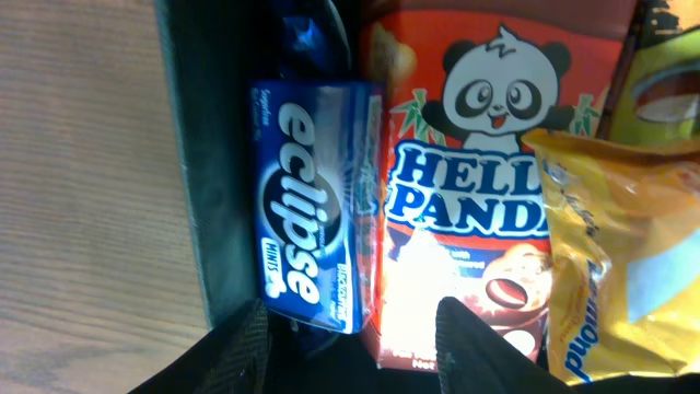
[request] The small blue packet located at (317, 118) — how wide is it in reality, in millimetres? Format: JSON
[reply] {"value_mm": 37}
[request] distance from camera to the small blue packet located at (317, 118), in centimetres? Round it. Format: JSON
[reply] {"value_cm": 9}
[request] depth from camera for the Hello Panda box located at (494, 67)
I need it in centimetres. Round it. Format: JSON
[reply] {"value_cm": 9}
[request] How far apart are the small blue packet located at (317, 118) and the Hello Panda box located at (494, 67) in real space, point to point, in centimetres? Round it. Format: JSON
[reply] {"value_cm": 5}
